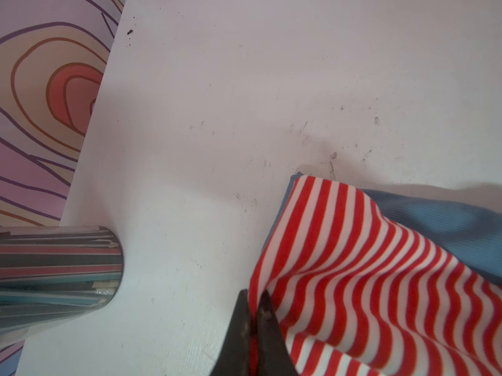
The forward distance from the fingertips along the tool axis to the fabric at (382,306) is 20 millimetres.
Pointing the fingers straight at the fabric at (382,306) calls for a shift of 80 millimetres to the right and 31 millimetres down.
